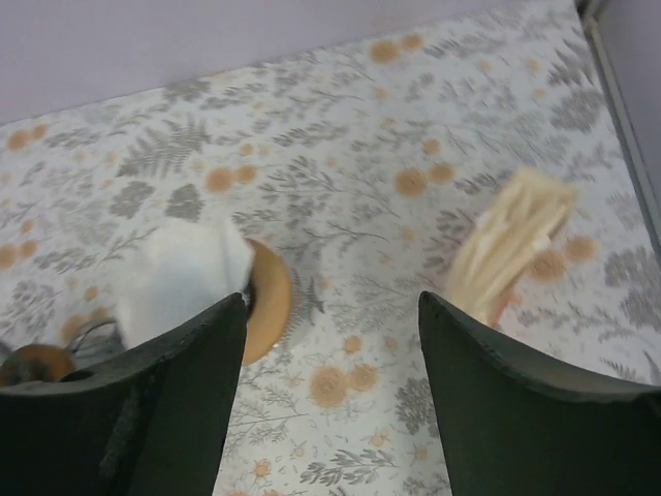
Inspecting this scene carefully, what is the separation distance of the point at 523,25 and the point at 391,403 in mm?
510

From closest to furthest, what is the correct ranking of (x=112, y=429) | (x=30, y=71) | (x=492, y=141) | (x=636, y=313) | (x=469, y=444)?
1. (x=112, y=429)
2. (x=469, y=444)
3. (x=636, y=313)
4. (x=492, y=141)
5. (x=30, y=71)

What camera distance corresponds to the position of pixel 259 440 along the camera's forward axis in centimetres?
46.5

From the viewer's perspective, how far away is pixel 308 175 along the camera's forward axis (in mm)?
538

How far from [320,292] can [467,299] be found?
0.569 feet

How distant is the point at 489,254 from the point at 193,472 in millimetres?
339

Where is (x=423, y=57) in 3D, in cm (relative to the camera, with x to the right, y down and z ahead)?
(12.2, -26.6, 54.8)

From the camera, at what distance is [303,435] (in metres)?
0.457

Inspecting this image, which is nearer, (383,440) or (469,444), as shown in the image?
(469,444)

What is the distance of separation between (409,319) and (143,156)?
0.455 meters

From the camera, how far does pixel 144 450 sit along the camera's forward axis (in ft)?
0.231

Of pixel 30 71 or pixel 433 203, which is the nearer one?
pixel 433 203

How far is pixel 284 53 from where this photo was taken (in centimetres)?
59.2

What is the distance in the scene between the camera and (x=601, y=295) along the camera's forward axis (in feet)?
1.411

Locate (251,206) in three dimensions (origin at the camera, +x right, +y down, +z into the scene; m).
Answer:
(-0.112, -0.062, 0.544)

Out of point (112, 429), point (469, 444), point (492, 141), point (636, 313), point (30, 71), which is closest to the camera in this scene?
point (112, 429)

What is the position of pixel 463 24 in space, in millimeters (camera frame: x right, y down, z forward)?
(176, -312, 549)

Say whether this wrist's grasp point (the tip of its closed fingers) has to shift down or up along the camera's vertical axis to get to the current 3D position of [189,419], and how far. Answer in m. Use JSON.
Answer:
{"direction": "down", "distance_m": 0.019}

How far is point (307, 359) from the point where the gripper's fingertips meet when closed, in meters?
0.346

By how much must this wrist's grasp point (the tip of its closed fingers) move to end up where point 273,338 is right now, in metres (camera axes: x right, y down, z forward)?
(-0.050, 0.054, 0.195)

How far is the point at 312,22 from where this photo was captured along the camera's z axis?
0.545 metres

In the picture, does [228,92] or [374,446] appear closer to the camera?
[374,446]

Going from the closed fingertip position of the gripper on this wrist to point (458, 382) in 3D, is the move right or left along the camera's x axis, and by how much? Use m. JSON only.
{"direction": "right", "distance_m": 0.033}

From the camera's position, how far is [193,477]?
0.310 feet

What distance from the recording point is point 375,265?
0.490m

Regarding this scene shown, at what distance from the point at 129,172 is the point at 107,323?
0.225 meters
